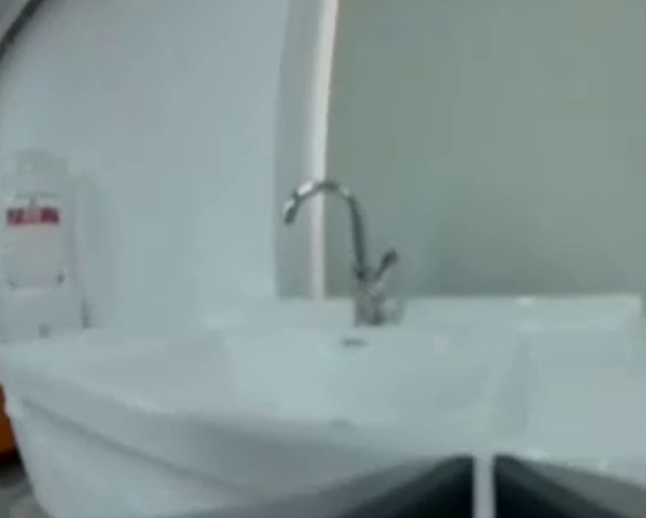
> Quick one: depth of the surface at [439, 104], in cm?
83.3 cm.
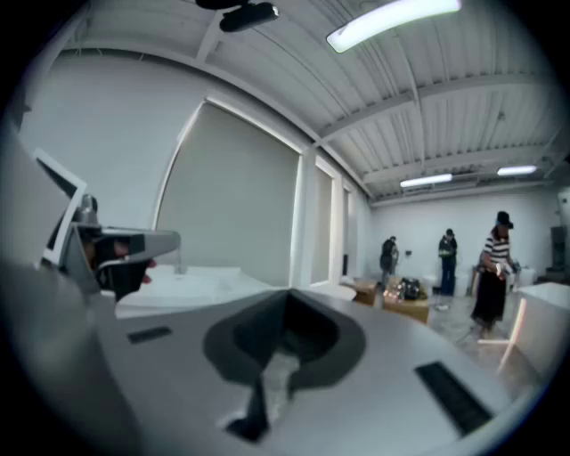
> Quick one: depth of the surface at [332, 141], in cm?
204.9 cm.
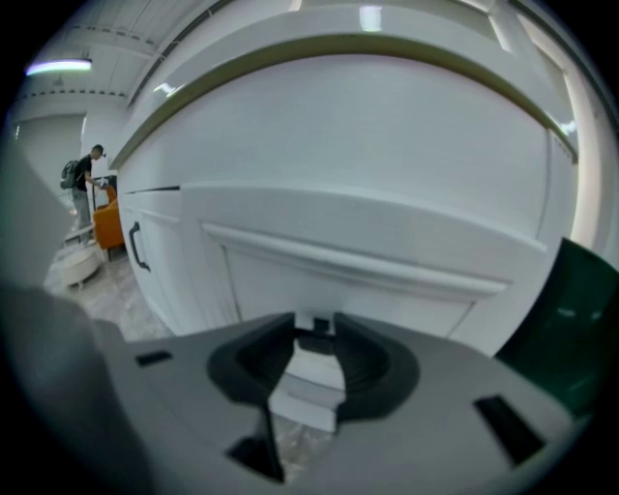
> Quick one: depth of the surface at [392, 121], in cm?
6.2 cm.
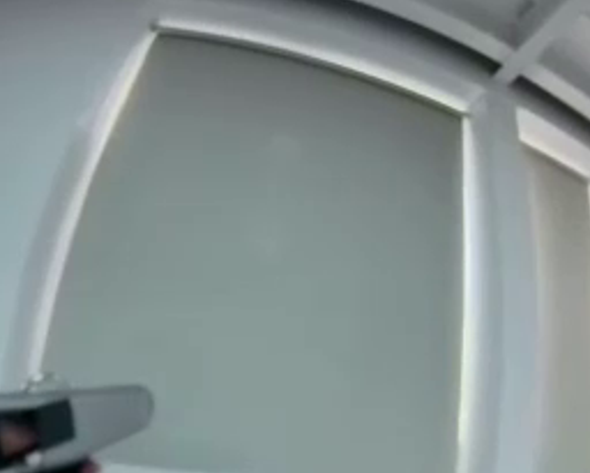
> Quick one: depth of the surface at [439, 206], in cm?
148.4 cm.
